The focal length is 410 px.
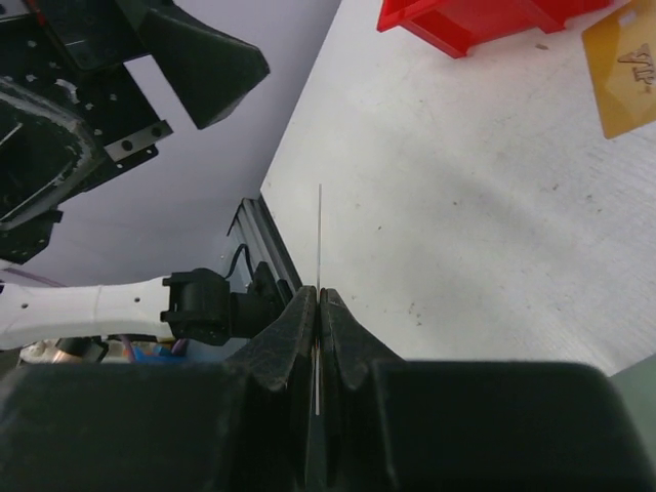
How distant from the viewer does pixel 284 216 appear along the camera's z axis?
62.3cm

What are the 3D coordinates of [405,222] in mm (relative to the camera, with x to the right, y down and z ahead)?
(77, -21, 391)

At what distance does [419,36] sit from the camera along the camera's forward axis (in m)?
0.34

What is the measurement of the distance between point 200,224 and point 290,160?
26.1cm

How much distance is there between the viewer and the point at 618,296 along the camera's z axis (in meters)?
0.23

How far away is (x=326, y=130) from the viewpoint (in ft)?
1.84

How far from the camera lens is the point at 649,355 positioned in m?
0.21

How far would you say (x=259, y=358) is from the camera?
3.14 inches

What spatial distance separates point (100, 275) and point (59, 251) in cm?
8.5

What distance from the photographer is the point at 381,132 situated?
0.45 m

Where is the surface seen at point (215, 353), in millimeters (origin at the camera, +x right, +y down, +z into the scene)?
(-202, 200, 740)

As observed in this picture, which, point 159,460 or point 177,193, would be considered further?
point 177,193

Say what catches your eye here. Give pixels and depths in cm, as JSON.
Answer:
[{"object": "red bin", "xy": [462, 22], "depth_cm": 31.9}]

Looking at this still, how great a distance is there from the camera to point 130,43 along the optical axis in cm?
21.9

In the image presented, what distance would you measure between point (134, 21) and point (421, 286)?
0.28 m

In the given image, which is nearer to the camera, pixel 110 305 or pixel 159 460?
pixel 159 460

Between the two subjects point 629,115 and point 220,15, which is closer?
point 629,115

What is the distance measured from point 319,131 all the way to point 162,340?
0.35 metres
